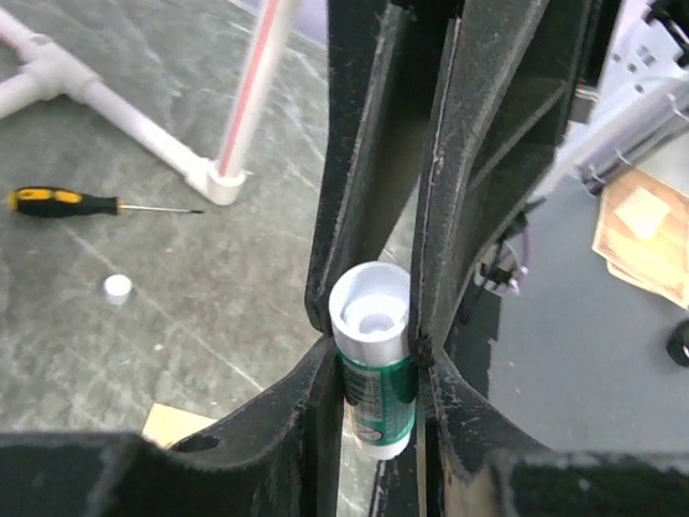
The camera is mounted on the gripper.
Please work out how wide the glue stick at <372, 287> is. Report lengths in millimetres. Around 15 millimetres across.
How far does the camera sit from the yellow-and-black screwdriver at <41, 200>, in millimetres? About 451 millimetres.
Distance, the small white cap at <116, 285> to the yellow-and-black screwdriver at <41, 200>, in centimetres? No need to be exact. Best guess: 10 centimetres.
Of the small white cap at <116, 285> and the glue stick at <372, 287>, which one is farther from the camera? The small white cap is the farther one.
